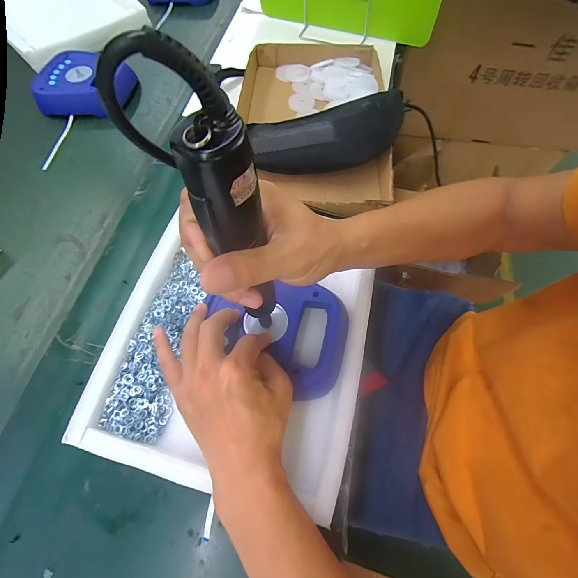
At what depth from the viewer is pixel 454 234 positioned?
1.096 ft

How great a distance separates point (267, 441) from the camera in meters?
0.263

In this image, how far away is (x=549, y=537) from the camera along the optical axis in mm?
266

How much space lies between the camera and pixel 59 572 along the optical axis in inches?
12.06

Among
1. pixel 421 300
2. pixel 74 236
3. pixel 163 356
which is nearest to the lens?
pixel 163 356

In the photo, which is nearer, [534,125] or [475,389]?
[475,389]

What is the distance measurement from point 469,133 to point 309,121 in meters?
0.760

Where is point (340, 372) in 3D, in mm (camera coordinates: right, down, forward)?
(60, 96, 353)

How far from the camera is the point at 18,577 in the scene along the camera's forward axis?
307 mm

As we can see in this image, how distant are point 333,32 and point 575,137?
825 millimetres

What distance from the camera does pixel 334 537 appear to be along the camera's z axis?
30.8 centimetres

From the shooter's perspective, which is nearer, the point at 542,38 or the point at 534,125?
the point at 542,38

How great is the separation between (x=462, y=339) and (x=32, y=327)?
2.055 feet

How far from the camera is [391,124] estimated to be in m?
0.497

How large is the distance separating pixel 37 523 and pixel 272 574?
267mm

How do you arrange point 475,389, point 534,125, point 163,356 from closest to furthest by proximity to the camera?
point 163,356 < point 475,389 < point 534,125

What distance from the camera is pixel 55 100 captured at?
59.7 centimetres

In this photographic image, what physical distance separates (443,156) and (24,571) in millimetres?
1334

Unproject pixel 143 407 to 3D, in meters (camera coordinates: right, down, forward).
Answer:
(-0.164, 0.134, 0.349)

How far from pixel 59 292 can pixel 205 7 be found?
0.790 metres

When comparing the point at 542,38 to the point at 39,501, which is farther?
the point at 542,38

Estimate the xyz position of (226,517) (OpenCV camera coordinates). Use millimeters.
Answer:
(-52, 192, 258)

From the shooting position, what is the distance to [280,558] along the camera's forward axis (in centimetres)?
25.0
